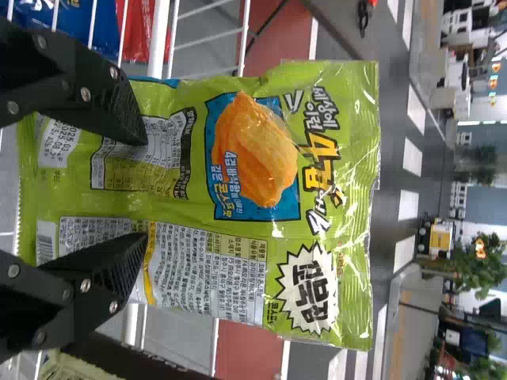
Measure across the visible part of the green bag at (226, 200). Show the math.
Physical size ~ 21.4 cm
Edge pixels: (20, 195), (370, 205)
Size in pixels = sqrt((370 - 20)**2 + (205 - 195)**2) = 350 px
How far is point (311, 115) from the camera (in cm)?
17.1
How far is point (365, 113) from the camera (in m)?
0.178
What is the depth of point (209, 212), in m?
0.168
